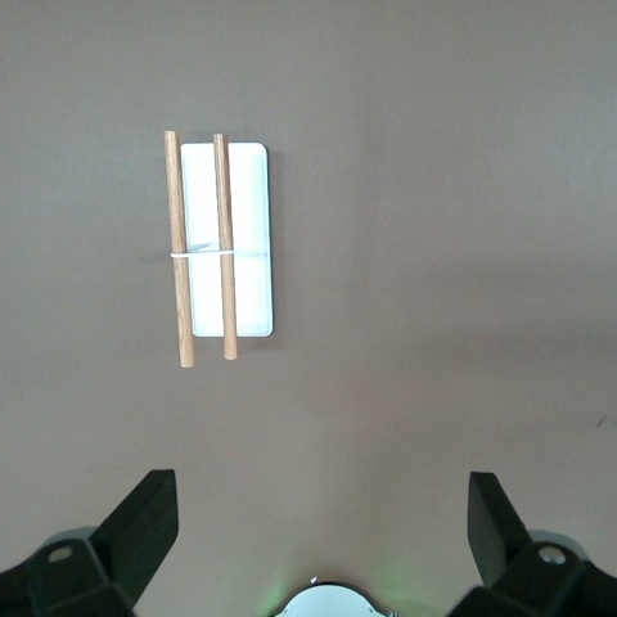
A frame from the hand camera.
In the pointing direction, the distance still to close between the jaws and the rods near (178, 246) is 37.3 cm.
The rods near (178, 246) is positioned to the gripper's left.
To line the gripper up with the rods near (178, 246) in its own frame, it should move 17.7 cm to the left and 10.2 cm up.
